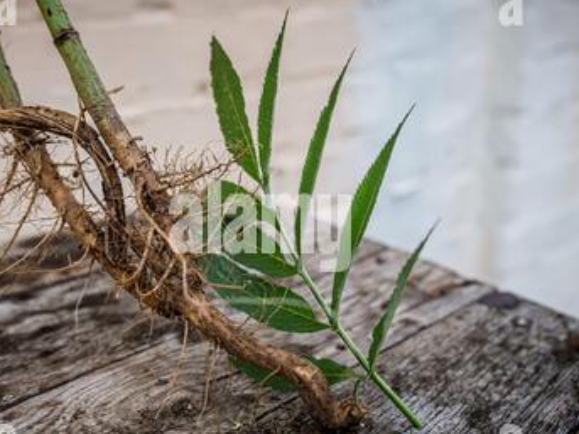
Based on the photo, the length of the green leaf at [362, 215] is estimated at 128 mm.
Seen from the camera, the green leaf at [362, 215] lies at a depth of 596 mm.
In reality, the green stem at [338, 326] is 6 mm wide.
